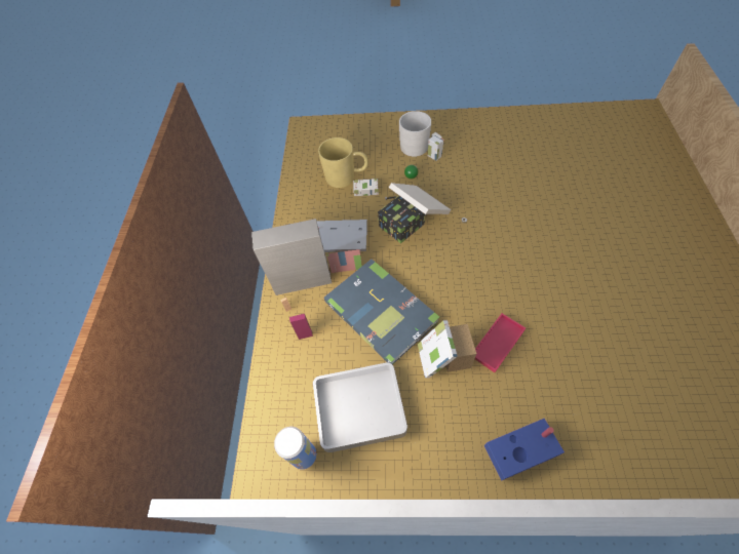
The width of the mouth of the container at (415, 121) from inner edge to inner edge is 0.085 meters.
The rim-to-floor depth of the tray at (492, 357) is 0.009 meters.
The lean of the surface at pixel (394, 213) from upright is 90°.
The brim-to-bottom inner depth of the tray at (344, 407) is 0.031 meters.
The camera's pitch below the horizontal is 58°.
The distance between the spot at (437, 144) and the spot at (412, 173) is 0.115 meters.
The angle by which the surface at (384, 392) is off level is 0°.
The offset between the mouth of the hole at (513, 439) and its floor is 0.006 meters.
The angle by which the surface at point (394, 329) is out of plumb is 90°.
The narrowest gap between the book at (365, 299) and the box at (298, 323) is 0.072 meters.
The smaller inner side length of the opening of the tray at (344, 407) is 0.137 meters.
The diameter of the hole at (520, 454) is 0.028 meters.
